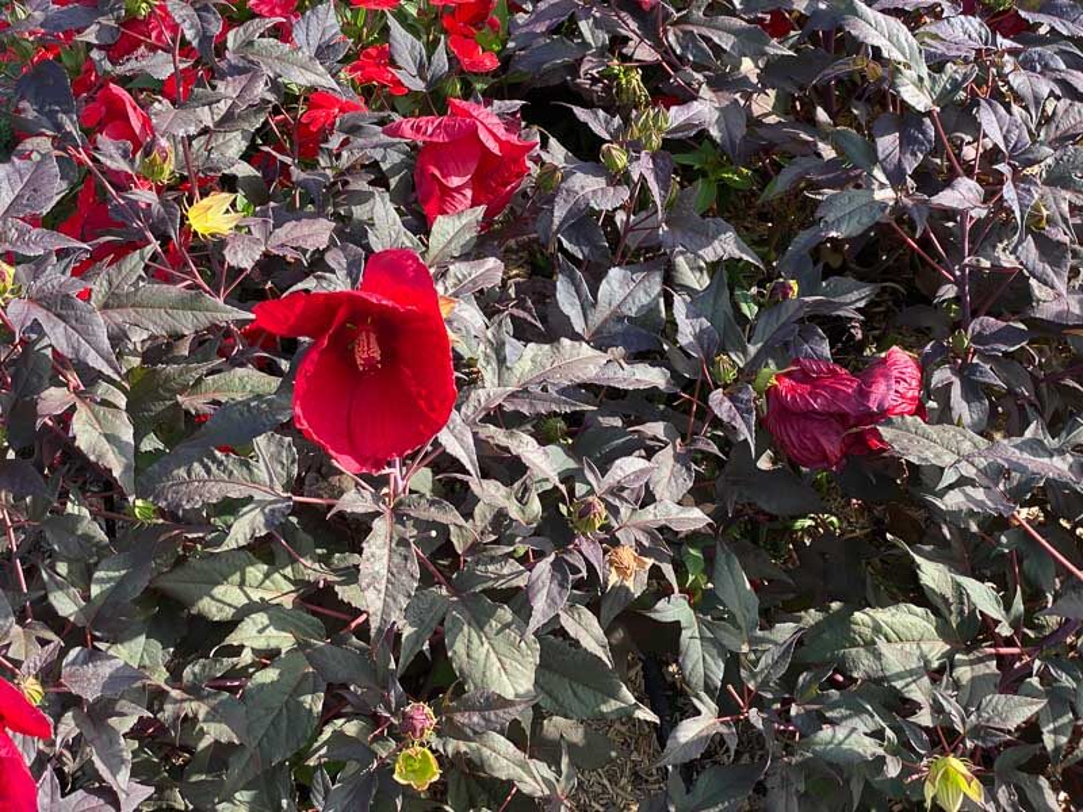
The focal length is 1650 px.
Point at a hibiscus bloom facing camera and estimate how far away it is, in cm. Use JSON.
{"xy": [370, 363], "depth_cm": 120.8}
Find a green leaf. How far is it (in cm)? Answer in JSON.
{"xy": [167, 310], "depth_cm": 128.8}
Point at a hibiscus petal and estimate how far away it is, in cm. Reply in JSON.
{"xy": [431, 129], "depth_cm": 144.8}
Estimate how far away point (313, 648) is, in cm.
132.6
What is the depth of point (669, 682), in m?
1.613
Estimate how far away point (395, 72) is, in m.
1.623
